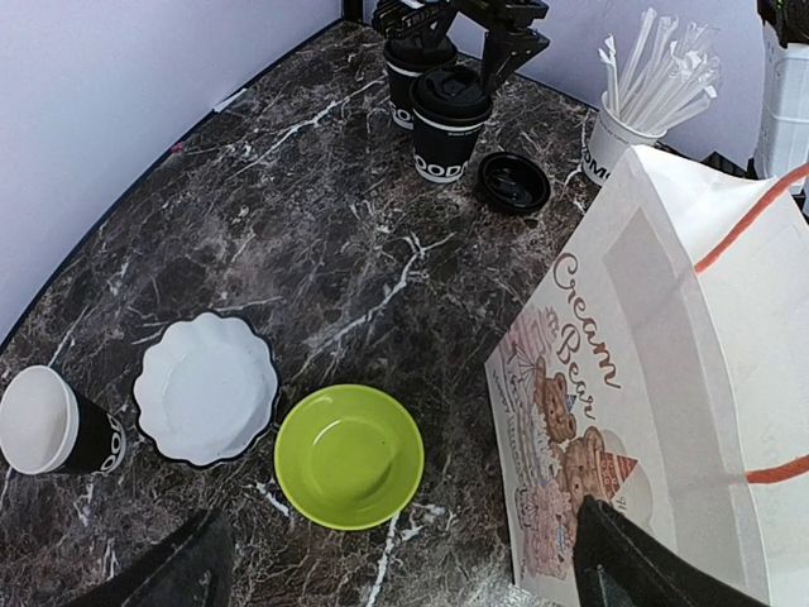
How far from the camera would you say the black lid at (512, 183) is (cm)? 49.4 centimeters
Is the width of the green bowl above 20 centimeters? No
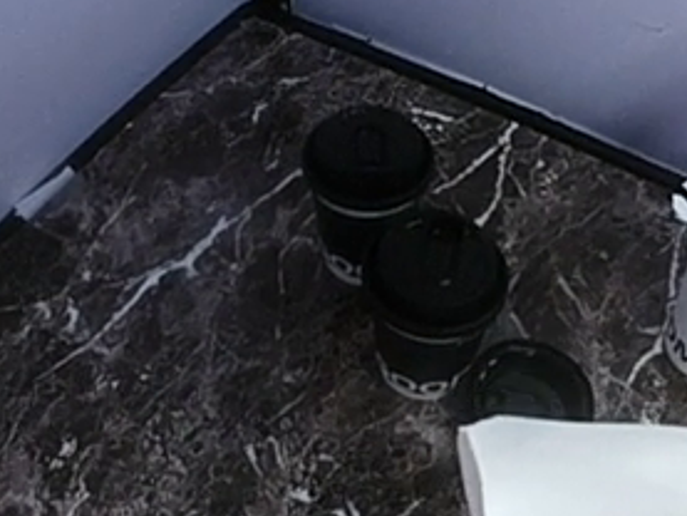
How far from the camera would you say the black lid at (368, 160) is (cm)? 55.0 centimeters
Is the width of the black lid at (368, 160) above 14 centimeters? No
